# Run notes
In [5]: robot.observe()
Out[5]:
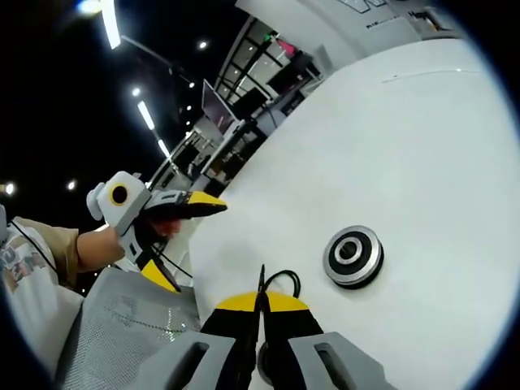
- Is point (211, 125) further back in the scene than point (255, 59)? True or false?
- true
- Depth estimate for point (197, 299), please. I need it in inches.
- Roughly 9 inches from the viewpoint.
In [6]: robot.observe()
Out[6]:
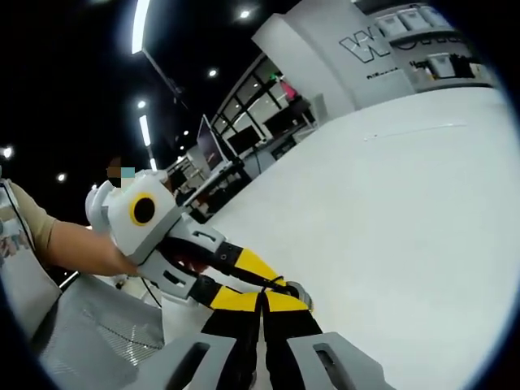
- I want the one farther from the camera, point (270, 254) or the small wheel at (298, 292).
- That would be point (270, 254).
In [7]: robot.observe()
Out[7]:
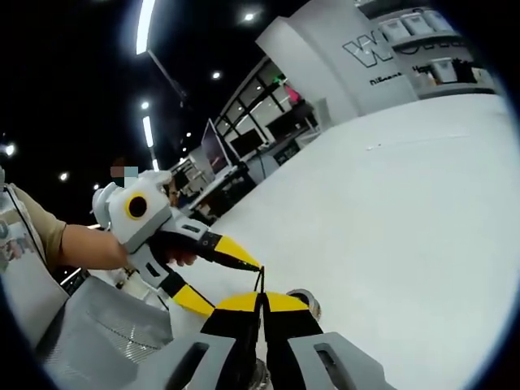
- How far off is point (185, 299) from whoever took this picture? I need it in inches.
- That's 5 inches.
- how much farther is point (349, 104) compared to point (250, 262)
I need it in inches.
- Just about 53 inches.
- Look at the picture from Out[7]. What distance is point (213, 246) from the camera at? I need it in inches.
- Roughly 6 inches from the viewpoint.
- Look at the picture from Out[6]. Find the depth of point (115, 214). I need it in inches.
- The depth is 4 inches.
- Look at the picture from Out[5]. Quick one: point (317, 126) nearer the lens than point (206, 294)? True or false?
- false
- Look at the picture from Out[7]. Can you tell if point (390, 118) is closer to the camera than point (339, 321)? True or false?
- false
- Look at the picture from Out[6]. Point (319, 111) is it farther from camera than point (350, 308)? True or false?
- true
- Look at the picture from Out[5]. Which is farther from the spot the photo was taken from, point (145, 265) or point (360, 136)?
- Point (360, 136), by depth.
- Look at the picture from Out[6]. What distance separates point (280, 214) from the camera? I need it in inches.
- Roughly 12 inches.
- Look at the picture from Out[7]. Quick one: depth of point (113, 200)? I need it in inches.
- Around 5 inches.
